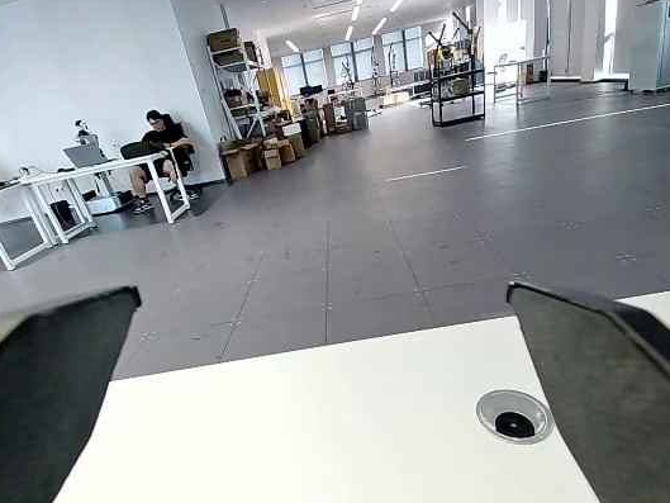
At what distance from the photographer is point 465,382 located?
381mm

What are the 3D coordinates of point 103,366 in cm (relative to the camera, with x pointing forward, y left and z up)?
(8.5, 5.1, -2.6)

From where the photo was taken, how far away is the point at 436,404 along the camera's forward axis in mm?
362

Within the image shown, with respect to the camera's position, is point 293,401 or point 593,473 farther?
point 293,401

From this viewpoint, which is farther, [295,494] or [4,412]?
[295,494]

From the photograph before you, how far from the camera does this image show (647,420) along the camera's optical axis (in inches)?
1.99

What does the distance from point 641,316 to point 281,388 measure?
417mm

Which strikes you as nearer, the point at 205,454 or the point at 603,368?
the point at 603,368

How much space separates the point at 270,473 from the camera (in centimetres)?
33.3

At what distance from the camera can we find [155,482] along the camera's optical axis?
0.352m

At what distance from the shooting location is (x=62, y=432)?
71 mm

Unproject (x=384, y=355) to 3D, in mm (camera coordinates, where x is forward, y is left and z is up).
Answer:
(445, -59, -124)

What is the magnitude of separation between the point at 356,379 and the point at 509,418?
0.162m

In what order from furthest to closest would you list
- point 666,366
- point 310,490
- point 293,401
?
point 293,401, point 310,490, point 666,366

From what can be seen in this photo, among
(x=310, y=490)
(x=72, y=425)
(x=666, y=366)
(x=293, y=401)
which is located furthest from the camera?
(x=293, y=401)

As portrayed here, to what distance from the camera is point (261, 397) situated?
427 millimetres

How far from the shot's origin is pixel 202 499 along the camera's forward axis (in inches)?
12.70

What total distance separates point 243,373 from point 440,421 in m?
0.249

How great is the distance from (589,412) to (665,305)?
0.481 metres

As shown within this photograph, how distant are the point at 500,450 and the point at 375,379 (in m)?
0.148

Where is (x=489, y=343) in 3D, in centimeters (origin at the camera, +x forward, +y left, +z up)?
(42.6, -17.8, -10.6)

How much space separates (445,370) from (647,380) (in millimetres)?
376

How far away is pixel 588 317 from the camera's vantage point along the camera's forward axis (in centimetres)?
6.5
